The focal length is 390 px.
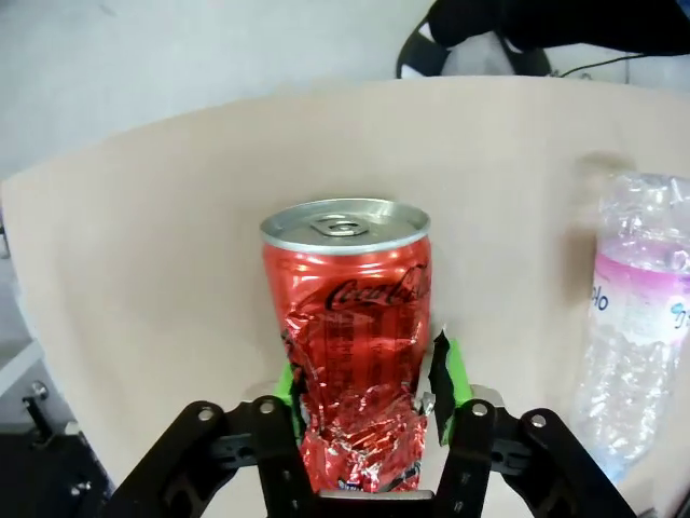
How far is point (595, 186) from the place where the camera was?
14.3 cm

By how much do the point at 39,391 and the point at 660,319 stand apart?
5.380 feet

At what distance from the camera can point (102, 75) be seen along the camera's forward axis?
59.7 centimetres

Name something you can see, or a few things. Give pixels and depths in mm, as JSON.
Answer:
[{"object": "red can", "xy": [345, 324], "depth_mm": 114}]

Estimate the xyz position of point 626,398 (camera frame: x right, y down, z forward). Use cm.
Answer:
(12.2, 5.8, 13.1)

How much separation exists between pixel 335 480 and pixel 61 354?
139 millimetres

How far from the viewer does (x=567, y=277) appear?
15.5 cm

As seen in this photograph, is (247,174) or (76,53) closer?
(247,174)

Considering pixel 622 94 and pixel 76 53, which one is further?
pixel 76 53

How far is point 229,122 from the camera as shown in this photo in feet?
0.42

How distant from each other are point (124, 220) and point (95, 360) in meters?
0.07

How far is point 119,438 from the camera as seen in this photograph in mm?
165

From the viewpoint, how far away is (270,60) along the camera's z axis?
612 millimetres

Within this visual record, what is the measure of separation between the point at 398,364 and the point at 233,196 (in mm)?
82

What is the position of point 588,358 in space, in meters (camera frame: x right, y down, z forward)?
(0.113, 0.044, 0.154)

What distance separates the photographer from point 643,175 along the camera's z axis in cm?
12.0

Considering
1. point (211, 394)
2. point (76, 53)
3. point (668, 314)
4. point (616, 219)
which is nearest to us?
point (668, 314)

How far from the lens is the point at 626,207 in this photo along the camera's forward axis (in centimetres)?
12.5
